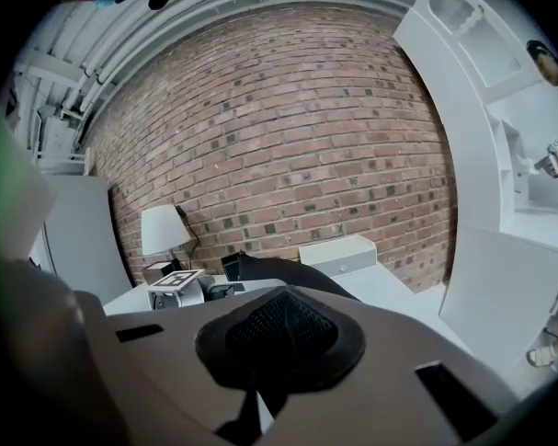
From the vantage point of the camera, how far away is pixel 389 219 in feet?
1.671

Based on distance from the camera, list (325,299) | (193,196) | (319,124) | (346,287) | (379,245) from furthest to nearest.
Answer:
(193,196) → (379,245) → (319,124) → (346,287) → (325,299)

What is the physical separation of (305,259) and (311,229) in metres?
0.166

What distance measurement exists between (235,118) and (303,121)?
0.985ft

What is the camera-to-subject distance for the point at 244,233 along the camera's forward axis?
23.44 inches

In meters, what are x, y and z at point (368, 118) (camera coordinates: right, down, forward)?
(0.383, -0.453, 0.445)

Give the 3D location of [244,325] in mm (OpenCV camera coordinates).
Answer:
(-19, 55, 64)

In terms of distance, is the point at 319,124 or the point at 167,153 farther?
the point at 167,153

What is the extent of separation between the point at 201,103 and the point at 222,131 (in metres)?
0.239

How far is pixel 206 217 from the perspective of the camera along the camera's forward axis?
0.606 metres

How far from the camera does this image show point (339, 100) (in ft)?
1.468

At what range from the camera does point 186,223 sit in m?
0.626

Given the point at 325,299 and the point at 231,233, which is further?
the point at 231,233

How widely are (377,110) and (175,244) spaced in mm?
1027

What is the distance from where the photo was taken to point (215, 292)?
0.166 meters

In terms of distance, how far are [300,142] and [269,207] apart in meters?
0.294

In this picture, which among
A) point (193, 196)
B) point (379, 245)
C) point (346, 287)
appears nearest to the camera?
point (346, 287)

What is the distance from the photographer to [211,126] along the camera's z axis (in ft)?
1.744

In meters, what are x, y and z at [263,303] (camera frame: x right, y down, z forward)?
(-0.010, 0.052, 0.083)

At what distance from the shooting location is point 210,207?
0.596 metres

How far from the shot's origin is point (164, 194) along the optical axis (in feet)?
2.034

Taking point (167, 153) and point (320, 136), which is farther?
point (167, 153)

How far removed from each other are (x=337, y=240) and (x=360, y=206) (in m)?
0.173
